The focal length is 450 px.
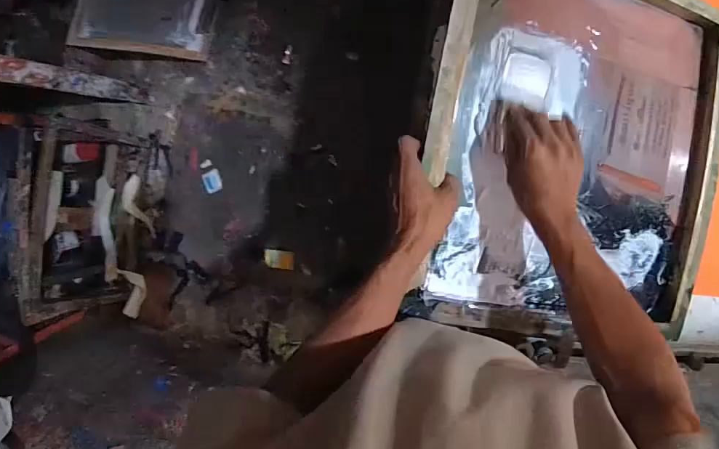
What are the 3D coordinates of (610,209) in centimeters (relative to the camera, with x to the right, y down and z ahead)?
(36.7, -2.2, 58.5)

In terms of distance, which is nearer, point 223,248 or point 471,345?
point 471,345

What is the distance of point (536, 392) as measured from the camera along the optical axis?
324mm

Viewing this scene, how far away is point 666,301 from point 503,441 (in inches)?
20.66

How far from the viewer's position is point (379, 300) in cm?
47.1

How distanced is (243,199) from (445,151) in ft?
3.419

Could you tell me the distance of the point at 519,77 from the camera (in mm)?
561

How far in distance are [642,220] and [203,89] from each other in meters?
1.378

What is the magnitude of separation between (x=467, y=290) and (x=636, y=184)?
1.001 feet

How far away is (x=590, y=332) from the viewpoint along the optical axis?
0.401 meters

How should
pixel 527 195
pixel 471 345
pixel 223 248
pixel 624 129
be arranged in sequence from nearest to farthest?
pixel 471 345 → pixel 527 195 → pixel 624 129 → pixel 223 248

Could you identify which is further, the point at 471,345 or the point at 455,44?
the point at 455,44

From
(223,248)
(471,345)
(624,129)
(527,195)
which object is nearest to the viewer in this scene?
(471,345)

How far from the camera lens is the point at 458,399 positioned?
311 millimetres

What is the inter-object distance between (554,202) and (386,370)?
265 mm

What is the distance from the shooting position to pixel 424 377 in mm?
345

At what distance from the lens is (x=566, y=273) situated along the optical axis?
1.460 ft

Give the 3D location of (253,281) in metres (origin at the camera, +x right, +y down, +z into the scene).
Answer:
(-0.366, 0.193, 1.498)

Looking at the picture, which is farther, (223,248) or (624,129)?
(223,248)

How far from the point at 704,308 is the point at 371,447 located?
2.207 ft

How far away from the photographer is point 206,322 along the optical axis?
1440 mm

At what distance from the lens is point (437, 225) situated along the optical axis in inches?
20.39

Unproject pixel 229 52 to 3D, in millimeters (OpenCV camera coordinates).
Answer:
(-466, -576, 1414)
